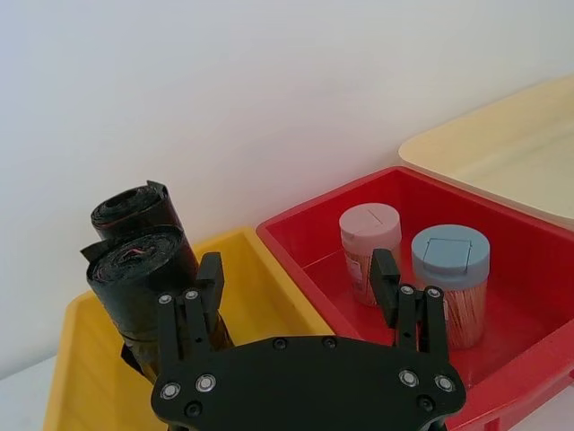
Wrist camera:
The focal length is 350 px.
the garbage bag at (x=144, y=269) z distance from camera:
156 millimeters.
est. distance the garbage bag at (x=144, y=269) to the point at (x=23, y=137):
228 millimeters.
depth at the point at (x=280, y=176):
392 millimeters.
the point at (x=493, y=329) depth from viewpoint:
276 millimeters.
farther one between the point at (x=190, y=321) and the point at (x=23, y=137):
The point at (x=23, y=137).
the point at (x=226, y=29) vs the point at (x=524, y=189) farther:
The point at (x=524, y=189).
